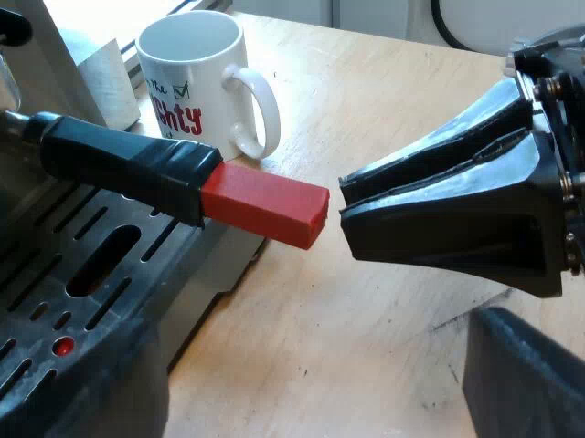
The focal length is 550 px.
Relative to the camera, is the drip tray at (82, 274) farther off than the point at (466, 207)?
yes
Identify the one closer to the camera: the point at (294, 157) or the wooden table at (366, 347).
the wooden table at (366, 347)
which is deeper the point at (93, 360) or the point at (398, 308)
the point at (398, 308)
What is the distance between the camera and the white mug at (196, 82)? No need to be exact.
~0.40 meters
How much distance separates the camera from the point at (339, 38)? No need to be exact.
~0.59 meters
